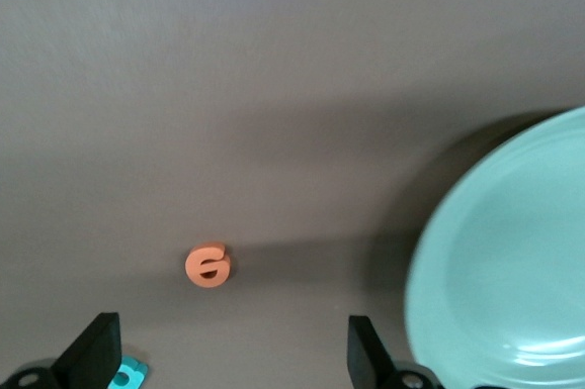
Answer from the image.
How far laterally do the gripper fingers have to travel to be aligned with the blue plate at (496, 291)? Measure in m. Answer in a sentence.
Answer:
To be in line with the blue plate at (496, 291), the fingertips should slide 0.146 meters right.
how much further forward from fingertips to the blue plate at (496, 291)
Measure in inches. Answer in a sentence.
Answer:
Projected onto the approach axis, the distance from the fingertips to the blue plate at (496, 291) comes to 2.3 inches.
